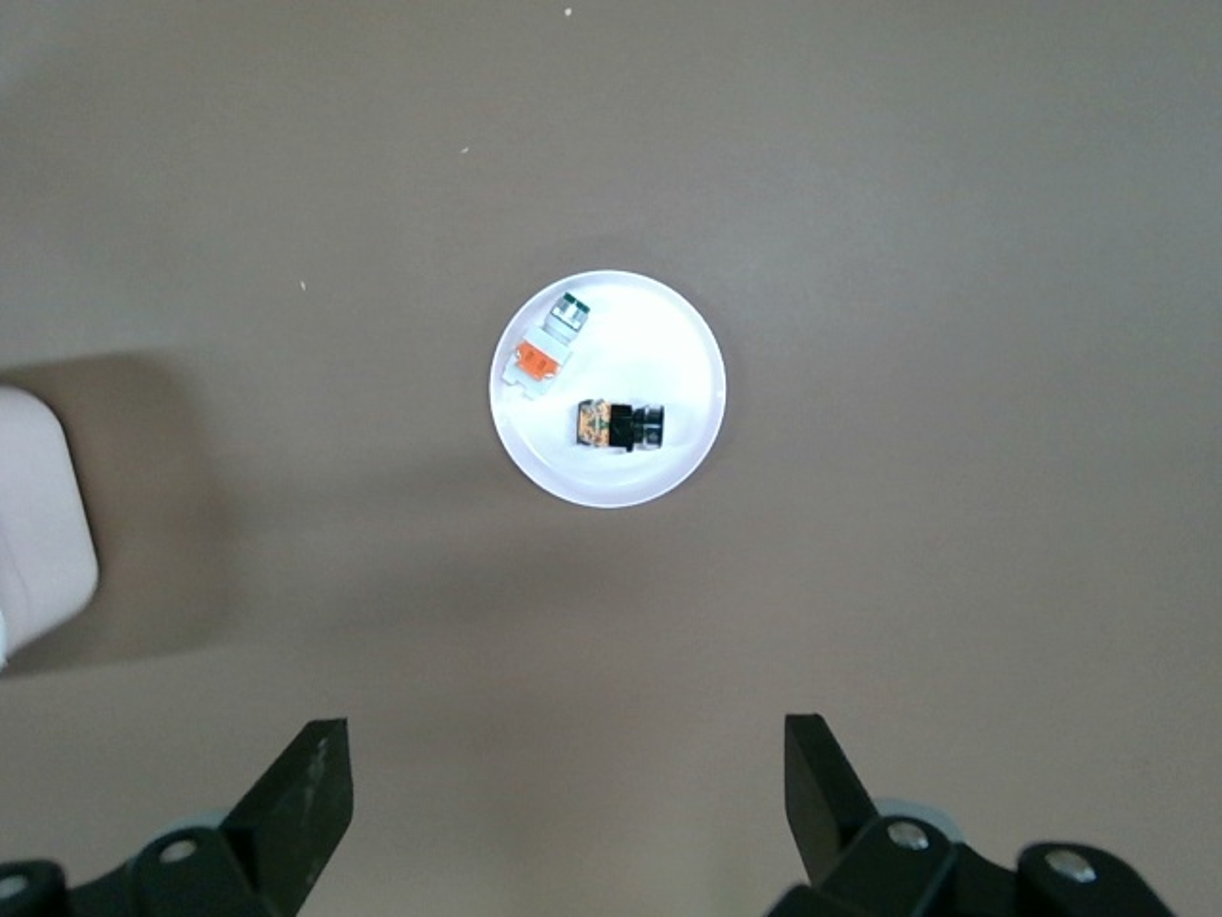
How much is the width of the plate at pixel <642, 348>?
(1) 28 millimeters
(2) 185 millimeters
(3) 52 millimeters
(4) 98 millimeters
2

